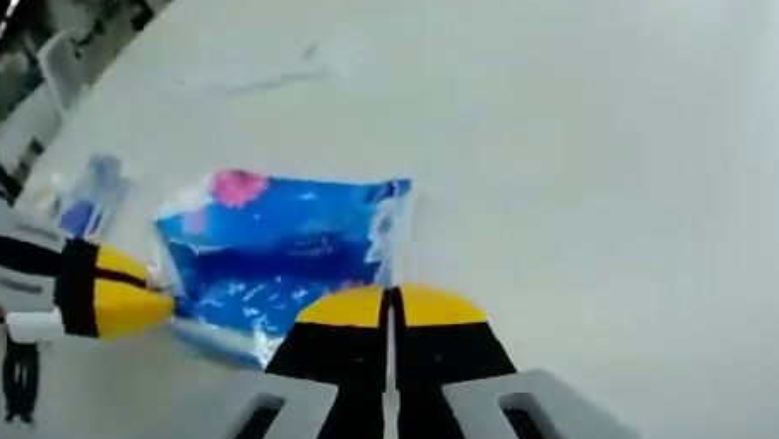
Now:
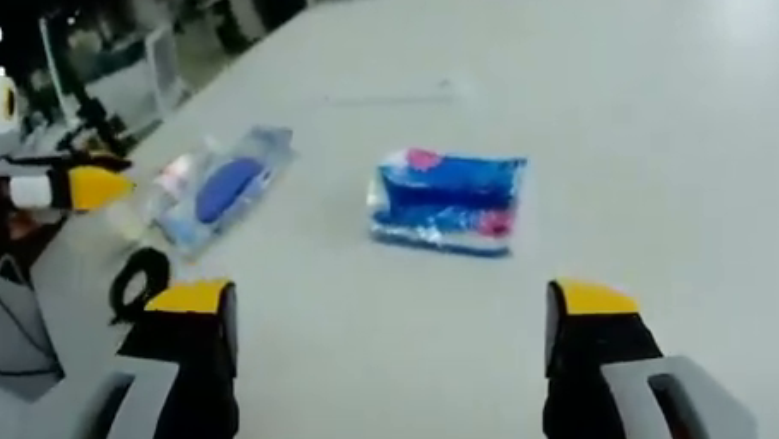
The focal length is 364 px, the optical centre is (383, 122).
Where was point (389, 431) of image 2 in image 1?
out of view
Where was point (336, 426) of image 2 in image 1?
out of view
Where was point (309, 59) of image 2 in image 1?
[173, 45]
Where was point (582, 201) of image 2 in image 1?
[526, 262]
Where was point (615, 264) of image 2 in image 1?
[592, 395]
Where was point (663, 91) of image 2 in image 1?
[641, 26]
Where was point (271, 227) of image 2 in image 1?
hidden
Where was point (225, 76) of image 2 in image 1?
[102, 81]
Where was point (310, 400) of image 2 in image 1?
out of view
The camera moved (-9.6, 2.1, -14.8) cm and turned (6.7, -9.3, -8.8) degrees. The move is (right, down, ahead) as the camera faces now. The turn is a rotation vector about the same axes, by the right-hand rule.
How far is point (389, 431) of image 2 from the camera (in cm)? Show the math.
Same point in image 1: out of view, so can't triangulate
Depth by eye ≈ 17.1 cm
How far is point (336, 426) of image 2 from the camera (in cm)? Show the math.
Same point in image 1: out of view, so can't triangulate
Depth by eye ≈ 18.1 cm
